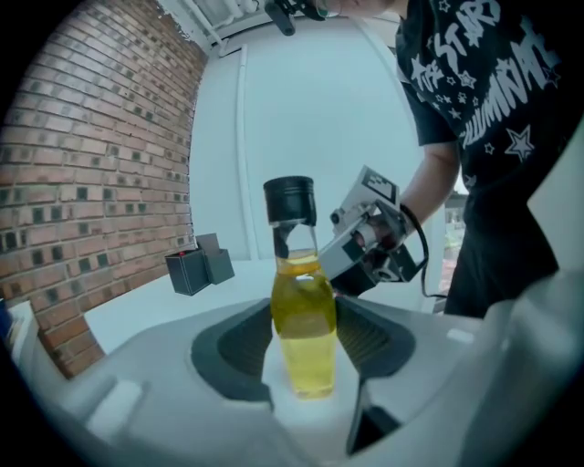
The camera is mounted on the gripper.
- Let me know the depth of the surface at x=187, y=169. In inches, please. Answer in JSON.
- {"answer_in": 25.3}
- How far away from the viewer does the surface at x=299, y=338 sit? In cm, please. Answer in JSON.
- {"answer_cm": 8.4}
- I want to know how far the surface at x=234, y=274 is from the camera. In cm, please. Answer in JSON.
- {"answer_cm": 44.3}
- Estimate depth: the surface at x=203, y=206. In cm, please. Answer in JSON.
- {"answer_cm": 66.9}
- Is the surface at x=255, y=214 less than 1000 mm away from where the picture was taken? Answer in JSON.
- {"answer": true}
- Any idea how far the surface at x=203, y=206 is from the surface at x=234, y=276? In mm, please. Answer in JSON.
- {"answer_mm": 480}
